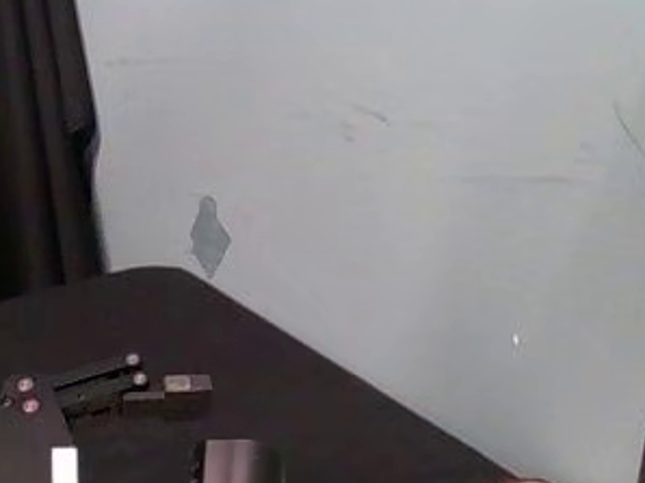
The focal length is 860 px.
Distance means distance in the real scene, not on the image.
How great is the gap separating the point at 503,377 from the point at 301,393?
14.0 cm

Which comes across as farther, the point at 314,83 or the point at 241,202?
the point at 241,202

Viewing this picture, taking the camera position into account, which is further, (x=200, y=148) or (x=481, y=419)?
(x=200, y=148)

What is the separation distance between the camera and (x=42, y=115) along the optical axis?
859mm

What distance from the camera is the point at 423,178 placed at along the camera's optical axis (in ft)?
1.661

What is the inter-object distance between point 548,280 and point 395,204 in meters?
0.114

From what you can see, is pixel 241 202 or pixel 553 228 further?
pixel 241 202

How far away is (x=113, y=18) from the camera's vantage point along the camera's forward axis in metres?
0.794

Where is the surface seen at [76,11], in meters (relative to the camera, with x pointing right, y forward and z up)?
(-0.250, 0.856, 0.235)

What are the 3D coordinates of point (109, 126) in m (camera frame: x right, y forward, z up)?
(-0.218, 0.858, 0.118)

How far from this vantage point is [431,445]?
50.8 cm

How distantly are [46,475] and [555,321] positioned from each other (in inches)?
11.05

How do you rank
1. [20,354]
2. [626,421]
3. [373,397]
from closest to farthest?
[626,421] → [373,397] → [20,354]

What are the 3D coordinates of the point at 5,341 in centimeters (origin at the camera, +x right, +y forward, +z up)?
(-25.0, 64.3, -7.8)

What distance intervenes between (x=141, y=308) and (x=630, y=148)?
1.398ft

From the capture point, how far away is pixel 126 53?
2.575 feet

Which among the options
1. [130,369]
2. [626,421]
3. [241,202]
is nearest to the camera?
[130,369]

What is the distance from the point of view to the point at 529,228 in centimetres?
45.3

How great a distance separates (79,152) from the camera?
89.9 cm

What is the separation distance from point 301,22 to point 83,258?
0.468 meters

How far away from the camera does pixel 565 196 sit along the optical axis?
0.431m

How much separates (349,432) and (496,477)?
0.091 m

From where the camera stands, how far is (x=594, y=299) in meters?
0.430
